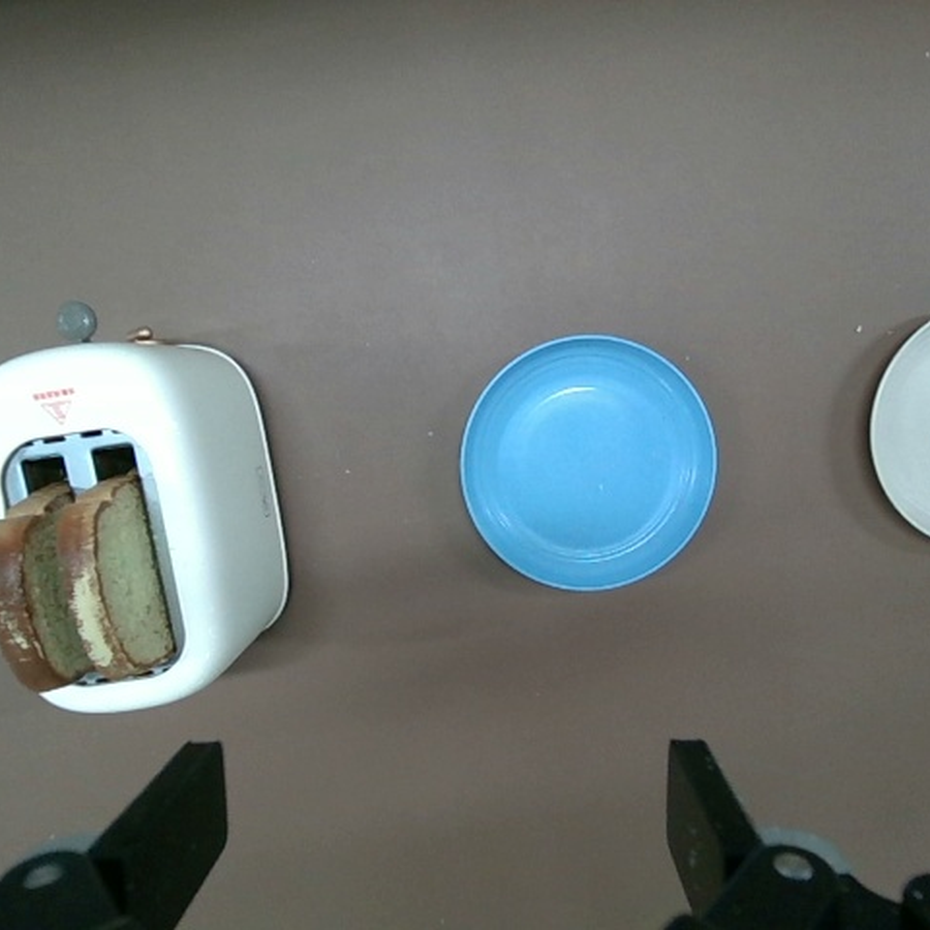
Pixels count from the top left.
Gripper-frame vertical error to the toaster (centimeters)? -> up by 7.2
Gripper-frame vertical error to the blue plate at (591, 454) (centimeters)? -> up by 3.9
How far forward is the toaster, measured from the fingertips along where the gripper points (centimeters)? -> 27.4
Lateral shift needed to align the end effector with the toaster (centimeters)? -> left by 23.2
Give me the depth of the bread slice at (22, 582). (in centimeters) -> 38.4
